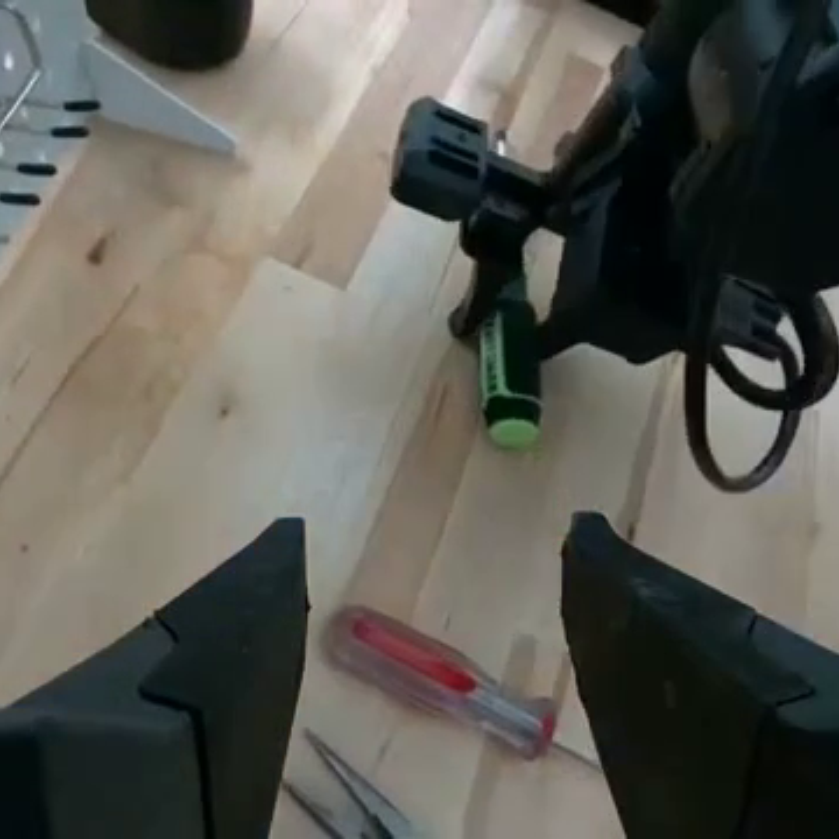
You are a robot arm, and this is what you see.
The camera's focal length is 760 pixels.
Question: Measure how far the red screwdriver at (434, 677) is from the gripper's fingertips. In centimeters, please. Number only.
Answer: 19.2

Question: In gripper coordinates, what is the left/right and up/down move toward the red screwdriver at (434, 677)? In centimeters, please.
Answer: right: 1.4 and down: 13.1

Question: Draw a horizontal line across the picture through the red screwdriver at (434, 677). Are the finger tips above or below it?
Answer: above

